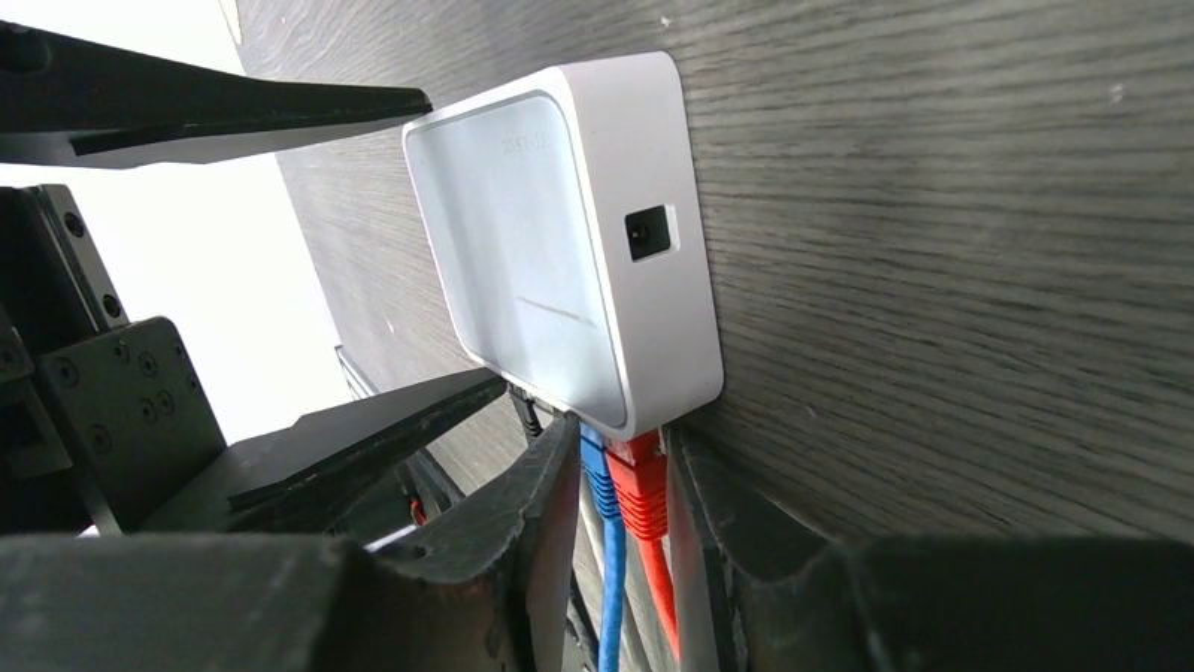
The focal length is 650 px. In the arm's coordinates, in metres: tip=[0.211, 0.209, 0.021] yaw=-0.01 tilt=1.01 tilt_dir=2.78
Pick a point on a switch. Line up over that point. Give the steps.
Switch: at (552, 254)
Going straight down, the gripper lands at: (623, 433)
Error right in the image ≈ -0.006 m
Error up in the image ≈ 0.045 m
Image right, in the arm's axes = (cos(yaw), sin(yaw)) = (cos(-0.01), sin(-0.01)) = (1.000, -0.010)
Image up, in the arm's axes = (-sin(yaw), cos(yaw)) = (0.010, 1.000)
Move = error right × image right + error up × image up = -0.006 × (1.000, -0.010) + 0.045 × (0.010, 1.000) = (-0.006, 0.045) m
Goal = tip + move = (0.211, 0.209) + (-0.006, 0.045) = (0.205, 0.254) m
Distance to move = √((-0.006)² + 0.045²) = 0.045 m
Lined up to begin with (within 0.02 m)? 0.045 ≥ 0.02, so no
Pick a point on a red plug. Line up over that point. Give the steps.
Red plug: at (642, 493)
Going straight down, the gripper lands at: (623, 433)
Error right in the image ≈ 0.010 m
Error up in the image ≈ -0.011 m
Image right, in the arm's axes = (cos(yaw), sin(yaw)) = (cos(-0.01), sin(-0.01)) = (1.000, -0.010)
Image up, in the arm's axes = (-sin(yaw), cos(yaw)) = (0.010, 1.000)
Move = error right × image right + error up × image up = 0.010 × (1.000, -0.010) + (-0.011) × (0.010, 1.000) = (0.010, -0.011) m
Goal = tip + move = (0.211, 0.209) + (0.010, -0.011) = (0.221, 0.198) m
Distance to move = √(0.010² + (-0.011)²) = 0.015 m
Lined up to begin with (within 0.02 m)? 0.015 < 0.02, so yes
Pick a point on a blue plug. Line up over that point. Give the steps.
Blue plug: at (597, 463)
Going straight down, the gripper lands at: (623, 433)
Error right in the image ≈ -0.005 m
Error up in the image ≈ -0.012 m
Image right, in the arm's axes = (cos(yaw), sin(yaw)) = (cos(-0.01), sin(-0.01)) = (1.000, -0.010)
Image up, in the arm's axes = (-sin(yaw), cos(yaw)) = (0.010, 1.000)
Move = error right × image right + error up × image up = -0.005 × (1.000, -0.010) + (-0.012) × (0.010, 1.000) = (-0.005, -0.012) m
Goal = tip + move = (0.211, 0.209) + (-0.005, -0.012) = (0.206, 0.197) m
Distance to move = √((-0.005)² + (-0.012)²) = 0.013 m
Lined up to begin with (within 0.02 m)? 0.013 < 0.02, so yes
